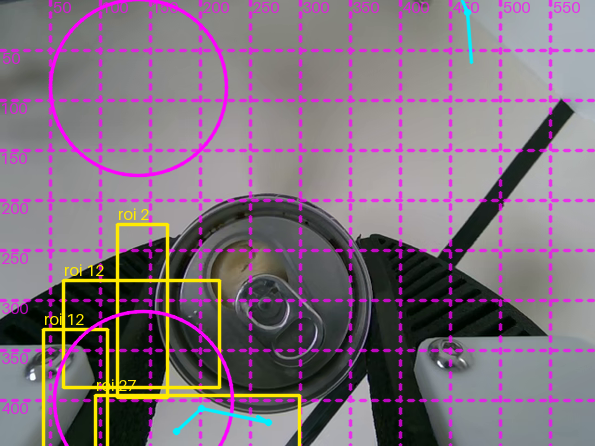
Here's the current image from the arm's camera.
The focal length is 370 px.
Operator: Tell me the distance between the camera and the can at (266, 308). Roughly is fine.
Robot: 9 centimeters
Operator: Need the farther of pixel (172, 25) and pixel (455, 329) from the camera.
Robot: pixel (172, 25)
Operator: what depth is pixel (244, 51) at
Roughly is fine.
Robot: 32 centimeters
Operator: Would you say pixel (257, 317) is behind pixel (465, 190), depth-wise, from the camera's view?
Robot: no
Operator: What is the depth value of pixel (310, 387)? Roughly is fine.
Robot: 9 centimeters
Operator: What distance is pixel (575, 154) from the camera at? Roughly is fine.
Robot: 34 centimeters
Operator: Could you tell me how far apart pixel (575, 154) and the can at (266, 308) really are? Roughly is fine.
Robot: 38 centimeters
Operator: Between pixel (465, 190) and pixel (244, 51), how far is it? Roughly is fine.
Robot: 23 centimeters
